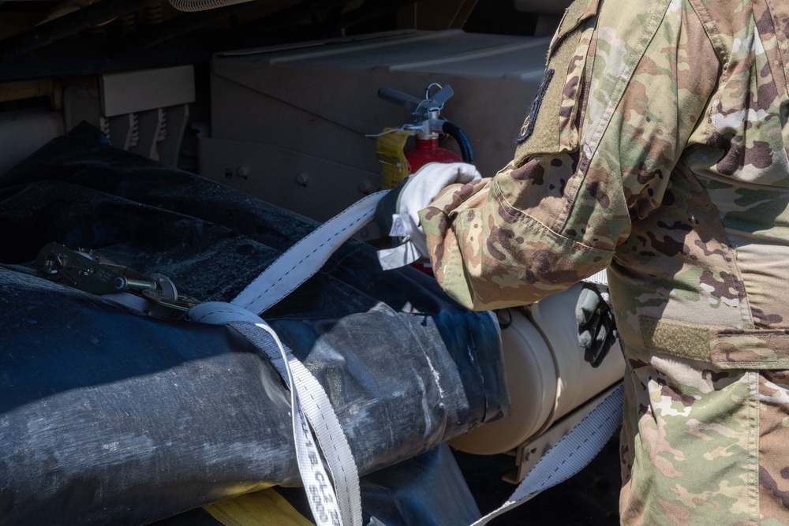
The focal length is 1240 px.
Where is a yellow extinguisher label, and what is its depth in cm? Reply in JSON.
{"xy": [392, 158], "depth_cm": 247.4}
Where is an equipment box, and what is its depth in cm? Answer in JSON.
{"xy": [342, 106], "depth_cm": 265.9}
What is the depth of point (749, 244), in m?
1.78
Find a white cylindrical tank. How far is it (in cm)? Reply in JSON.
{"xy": [543, 374], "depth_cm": 220.6}
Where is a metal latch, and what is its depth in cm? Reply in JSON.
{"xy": [113, 281], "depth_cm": 195.1}
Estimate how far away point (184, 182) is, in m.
2.40
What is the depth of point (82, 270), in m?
1.96
